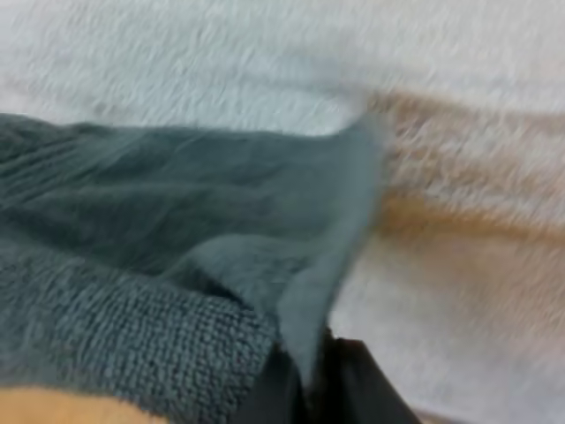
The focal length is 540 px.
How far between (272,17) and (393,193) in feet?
0.472

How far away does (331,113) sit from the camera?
1.131 ft

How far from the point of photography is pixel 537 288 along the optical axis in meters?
0.312

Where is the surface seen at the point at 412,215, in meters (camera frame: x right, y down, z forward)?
(0.076, -0.003, 0.331)

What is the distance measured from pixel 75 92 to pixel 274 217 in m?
0.213

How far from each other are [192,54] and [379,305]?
21.4cm

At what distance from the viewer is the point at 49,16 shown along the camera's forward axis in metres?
0.416

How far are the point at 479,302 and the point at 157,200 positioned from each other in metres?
0.199

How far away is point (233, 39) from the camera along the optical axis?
1.203ft

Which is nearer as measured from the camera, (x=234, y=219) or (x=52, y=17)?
(x=234, y=219)

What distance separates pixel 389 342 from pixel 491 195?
4.34 inches

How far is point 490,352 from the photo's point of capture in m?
0.324

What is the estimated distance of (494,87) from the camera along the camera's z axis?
31.6 cm

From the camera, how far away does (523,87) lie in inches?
12.22

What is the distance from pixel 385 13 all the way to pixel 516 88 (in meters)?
0.091

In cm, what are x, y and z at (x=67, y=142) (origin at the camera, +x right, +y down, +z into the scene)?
(-13.8, -4.9, 33.9)

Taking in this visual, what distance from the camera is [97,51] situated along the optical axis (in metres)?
0.404

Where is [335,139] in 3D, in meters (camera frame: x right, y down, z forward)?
(0.028, -0.049, 0.327)

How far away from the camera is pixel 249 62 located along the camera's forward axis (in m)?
0.364
